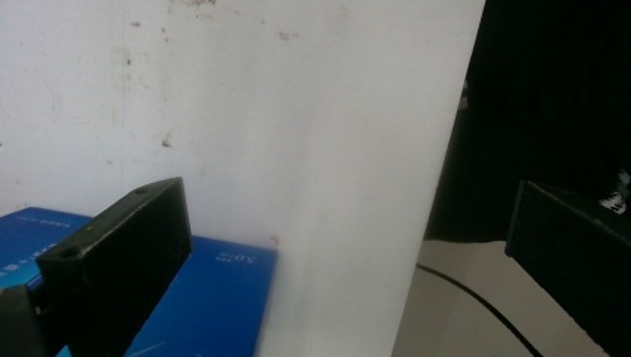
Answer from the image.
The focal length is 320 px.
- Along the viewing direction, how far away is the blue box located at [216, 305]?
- 8.9 inches or so.
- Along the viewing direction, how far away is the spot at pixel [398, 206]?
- 12.2 inches or so.
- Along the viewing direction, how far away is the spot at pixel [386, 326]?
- 13.5 inches or so.
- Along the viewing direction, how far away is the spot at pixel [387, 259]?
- 12.8 inches or so.
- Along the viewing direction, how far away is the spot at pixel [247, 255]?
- 11.8 inches or so.
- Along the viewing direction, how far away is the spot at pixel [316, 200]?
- 12.2 inches or so.
